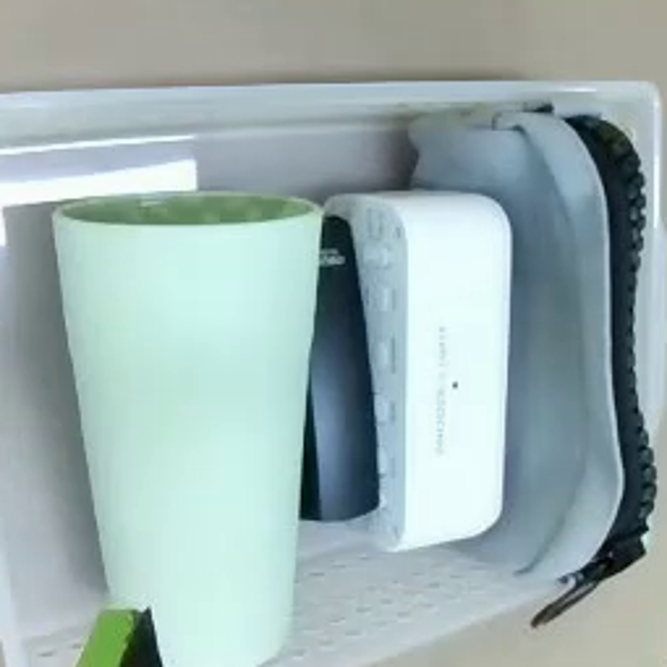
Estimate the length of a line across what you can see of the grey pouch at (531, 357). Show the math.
Real size ≈ 17.8 cm
Edge pixels: (499, 113), (560, 577)
Apparent size = √((560 − 499)² + (577 − 113)²) = 468 px
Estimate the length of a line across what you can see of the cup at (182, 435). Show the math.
Real size ≈ 7.0 cm
Edge pixels: (82, 435), (302, 435)
Apparent size = 302 − 82 = 220 px
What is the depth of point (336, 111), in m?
0.330
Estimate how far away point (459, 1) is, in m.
0.357
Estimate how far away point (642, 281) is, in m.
0.370
